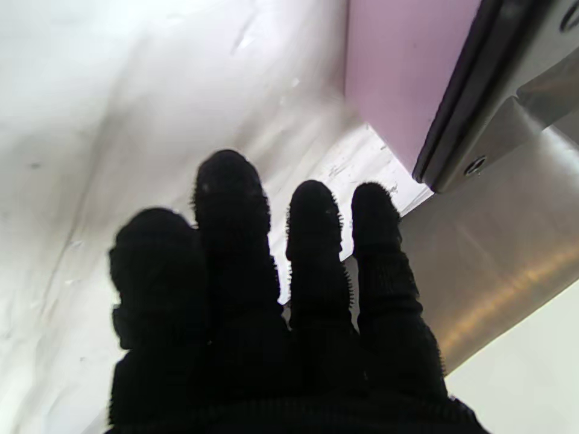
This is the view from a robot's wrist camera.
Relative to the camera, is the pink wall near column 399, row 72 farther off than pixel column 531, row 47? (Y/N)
Y

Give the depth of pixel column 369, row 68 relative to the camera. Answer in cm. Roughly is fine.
Around 14 centimeters

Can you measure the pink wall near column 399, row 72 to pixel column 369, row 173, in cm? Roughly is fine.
Around 15 centimeters

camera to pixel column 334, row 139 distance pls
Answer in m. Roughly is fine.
Around 0.21 meters

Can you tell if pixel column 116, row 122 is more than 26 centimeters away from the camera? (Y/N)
N

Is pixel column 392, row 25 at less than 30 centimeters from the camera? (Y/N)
Y

